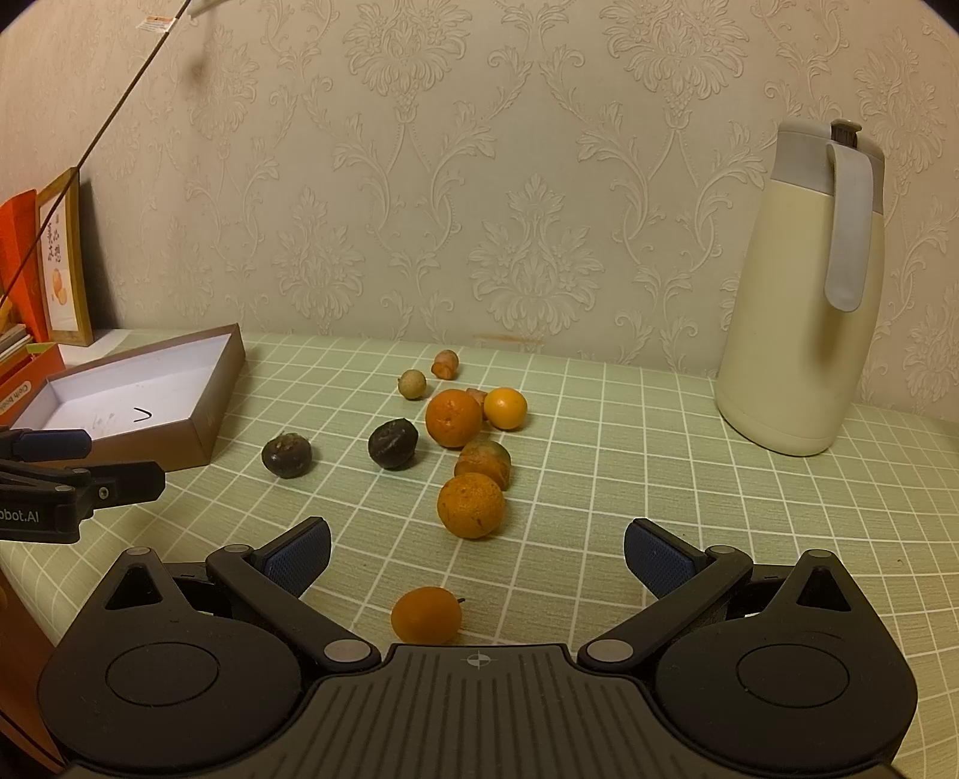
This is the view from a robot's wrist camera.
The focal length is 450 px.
**After a 180-degree roll of the camera about its lens axis, is the small orange fruit at (471, 504) pictured to the left or right of the cream thermos jug at (810, 280)?
a) left b) right**
b) right

**After turning the image 90 degrees counterclockwise, is the cream thermos jug at (810, 280) below or above the small orange fruit at (471, 504)?
a) above b) below**
a) above

**If pixels are streamed from the bottom row upward, does the small orange fruit at (471, 504) arrive after the cream thermos jug at (810, 280)?
a) yes b) no**
b) no

